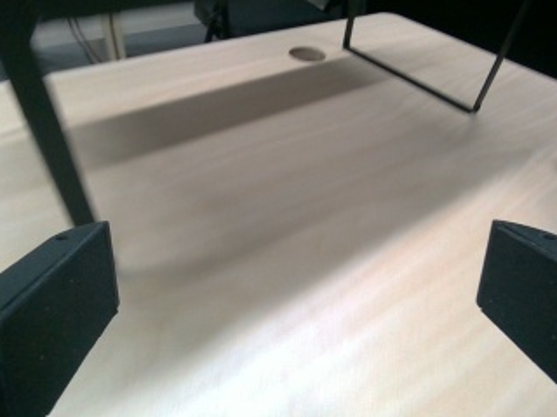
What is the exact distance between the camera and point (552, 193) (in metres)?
0.365

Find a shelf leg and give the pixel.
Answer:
[47, 131]

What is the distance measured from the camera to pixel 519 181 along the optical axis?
37.5cm

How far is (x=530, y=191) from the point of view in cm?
36.4

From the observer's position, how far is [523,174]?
38.5 cm
